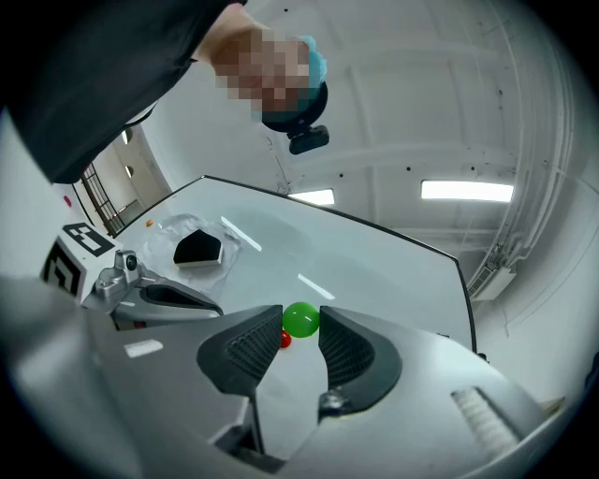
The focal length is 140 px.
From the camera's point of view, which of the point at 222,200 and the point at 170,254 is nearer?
the point at 170,254

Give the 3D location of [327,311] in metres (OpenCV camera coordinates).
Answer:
(0.020, 0.055, 0.098)

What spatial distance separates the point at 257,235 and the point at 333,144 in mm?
2266

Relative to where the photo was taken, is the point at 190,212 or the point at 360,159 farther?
the point at 360,159

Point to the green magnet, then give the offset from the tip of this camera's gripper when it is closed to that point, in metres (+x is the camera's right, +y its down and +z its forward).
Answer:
(299, 319), offset (0.006, 0.012, -0.004)

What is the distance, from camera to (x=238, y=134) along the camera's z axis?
1676 millimetres

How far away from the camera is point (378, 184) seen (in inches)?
81.36

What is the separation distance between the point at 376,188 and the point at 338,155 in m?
0.83

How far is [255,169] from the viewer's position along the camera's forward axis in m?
2.04

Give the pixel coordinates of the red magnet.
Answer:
(285,339)

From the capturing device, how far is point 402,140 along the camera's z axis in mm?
1510

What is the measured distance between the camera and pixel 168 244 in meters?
0.31

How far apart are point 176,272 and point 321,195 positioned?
163.9 cm

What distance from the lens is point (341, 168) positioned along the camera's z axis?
2180 millimetres

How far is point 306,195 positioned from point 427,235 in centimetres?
221.6

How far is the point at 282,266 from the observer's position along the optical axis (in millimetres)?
311

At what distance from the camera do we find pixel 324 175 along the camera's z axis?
2.36 metres

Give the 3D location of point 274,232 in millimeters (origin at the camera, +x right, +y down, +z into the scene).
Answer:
(-72, -14, 383)

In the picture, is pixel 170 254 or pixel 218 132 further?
pixel 218 132
